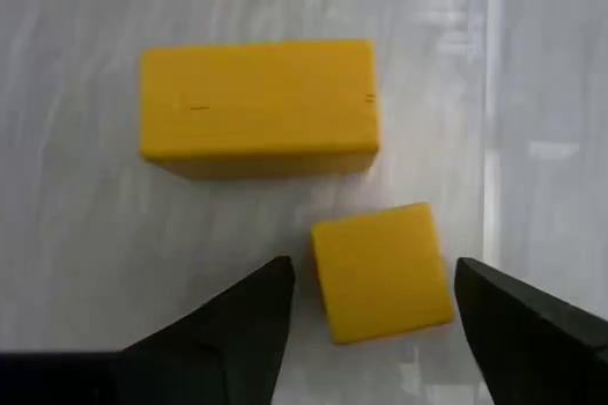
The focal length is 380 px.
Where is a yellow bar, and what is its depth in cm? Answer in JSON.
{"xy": [258, 100], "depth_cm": 9.0}
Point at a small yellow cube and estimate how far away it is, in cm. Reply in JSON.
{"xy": [380, 271], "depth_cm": 8.3}
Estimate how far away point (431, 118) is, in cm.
12.5
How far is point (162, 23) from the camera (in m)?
0.128
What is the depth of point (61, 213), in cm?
12.2
